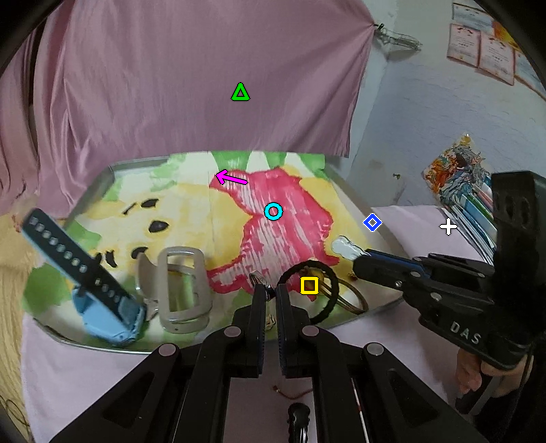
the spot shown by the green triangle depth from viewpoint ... 27.8 inches
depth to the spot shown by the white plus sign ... 13.7 inches
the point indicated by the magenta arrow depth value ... 10.8 inches
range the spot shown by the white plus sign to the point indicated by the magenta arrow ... 19.0 inches
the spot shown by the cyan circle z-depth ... 10.1 inches
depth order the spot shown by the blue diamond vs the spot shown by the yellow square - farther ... The spot shown by the blue diamond
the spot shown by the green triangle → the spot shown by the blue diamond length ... 30.9 inches
